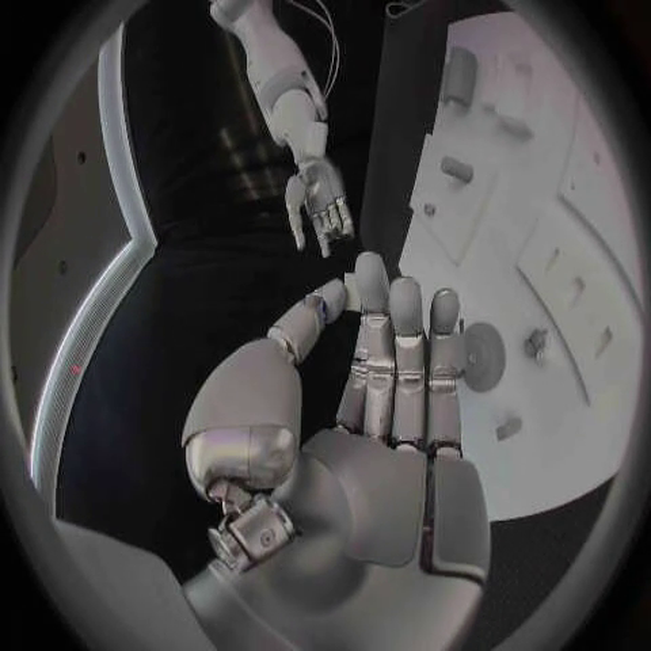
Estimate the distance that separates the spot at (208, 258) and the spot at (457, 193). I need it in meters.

1.424 m

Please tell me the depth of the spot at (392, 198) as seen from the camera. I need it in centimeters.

38.4 cm

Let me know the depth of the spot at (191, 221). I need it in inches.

44.8 in

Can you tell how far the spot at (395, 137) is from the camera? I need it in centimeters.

32.8 cm

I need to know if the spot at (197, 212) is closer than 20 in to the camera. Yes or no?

no

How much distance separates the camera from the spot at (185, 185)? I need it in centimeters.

93.2 cm

